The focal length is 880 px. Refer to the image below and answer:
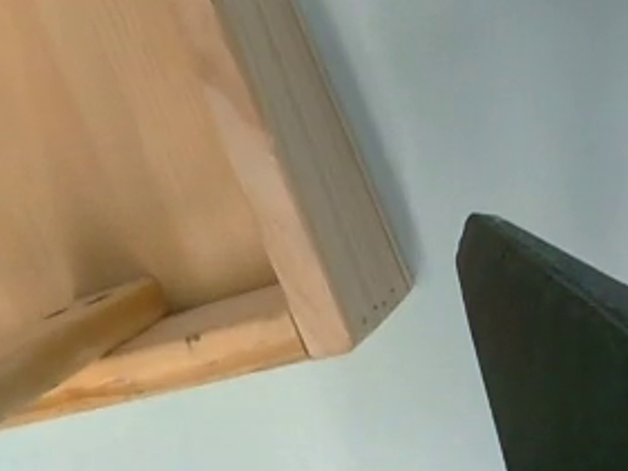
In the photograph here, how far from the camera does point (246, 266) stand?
12.66 inches

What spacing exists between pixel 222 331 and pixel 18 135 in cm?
13.9

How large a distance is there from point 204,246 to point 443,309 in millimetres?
89

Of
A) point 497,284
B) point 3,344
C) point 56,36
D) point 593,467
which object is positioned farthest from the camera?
point 56,36

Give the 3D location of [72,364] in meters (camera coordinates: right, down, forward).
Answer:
(-0.080, 0.042, 0.287)

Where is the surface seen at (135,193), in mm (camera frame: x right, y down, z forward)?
(-69, -16, 333)

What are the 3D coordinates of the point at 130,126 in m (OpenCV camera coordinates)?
(-0.070, -0.042, 0.326)

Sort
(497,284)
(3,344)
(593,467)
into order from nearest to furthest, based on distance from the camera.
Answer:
(593,467)
(497,284)
(3,344)

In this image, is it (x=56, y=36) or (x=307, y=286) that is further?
(x=56, y=36)

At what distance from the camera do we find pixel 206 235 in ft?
1.066

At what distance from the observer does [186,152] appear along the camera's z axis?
0.319m

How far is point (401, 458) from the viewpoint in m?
0.323

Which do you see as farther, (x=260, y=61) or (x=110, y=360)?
(x=110, y=360)

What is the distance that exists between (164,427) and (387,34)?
18.8 cm

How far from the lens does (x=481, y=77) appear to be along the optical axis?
0.894 ft

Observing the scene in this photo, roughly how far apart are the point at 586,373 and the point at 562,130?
173mm

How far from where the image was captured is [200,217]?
0.324 m

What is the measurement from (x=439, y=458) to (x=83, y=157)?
17.2 centimetres

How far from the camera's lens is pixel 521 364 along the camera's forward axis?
0.420 ft

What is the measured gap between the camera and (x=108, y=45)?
321 millimetres

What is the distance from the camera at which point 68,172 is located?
345 millimetres

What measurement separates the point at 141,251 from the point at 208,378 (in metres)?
0.077

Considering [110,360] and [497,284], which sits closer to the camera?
[497,284]
